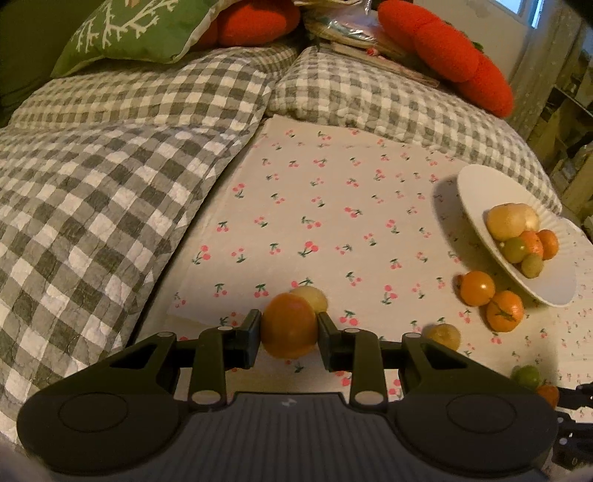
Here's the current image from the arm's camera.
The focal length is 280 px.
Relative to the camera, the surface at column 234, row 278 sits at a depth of 20.3 cm.
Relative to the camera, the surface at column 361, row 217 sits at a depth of 25.5 cm.
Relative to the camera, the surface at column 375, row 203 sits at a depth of 27.0 cm.
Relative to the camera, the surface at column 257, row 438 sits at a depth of 4.8 cm.
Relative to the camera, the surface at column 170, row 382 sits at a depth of 7.5 cm.
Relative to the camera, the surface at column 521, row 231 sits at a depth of 22.7 cm.
